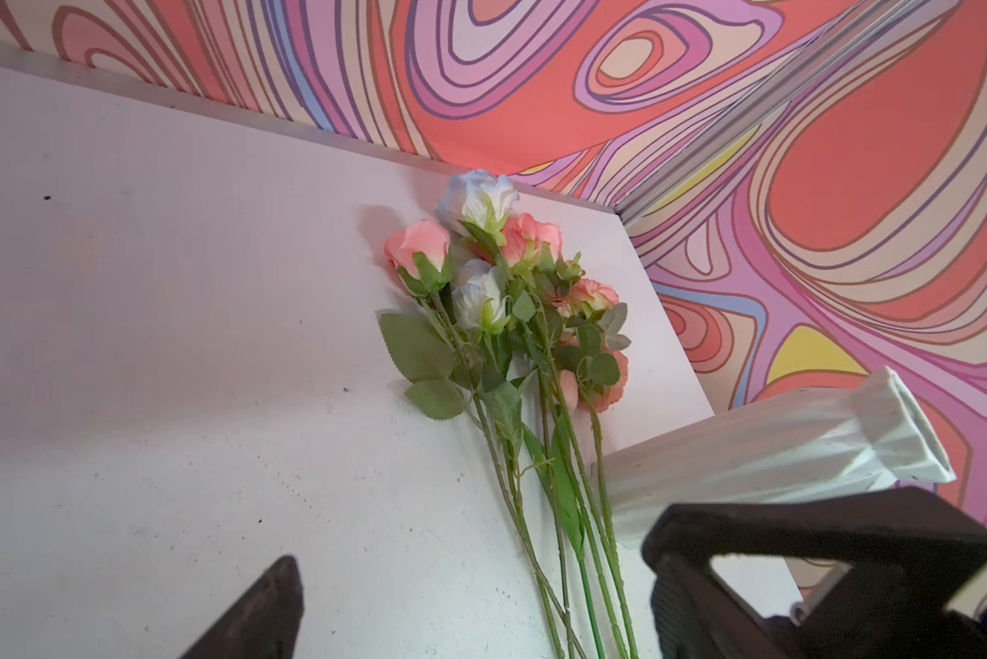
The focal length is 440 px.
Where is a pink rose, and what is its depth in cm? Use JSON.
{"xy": [528, 234], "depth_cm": 46.1}
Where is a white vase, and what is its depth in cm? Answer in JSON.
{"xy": [800, 446], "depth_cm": 29.1}
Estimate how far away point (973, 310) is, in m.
0.493
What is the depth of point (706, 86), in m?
0.595
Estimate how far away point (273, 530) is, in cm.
25.3
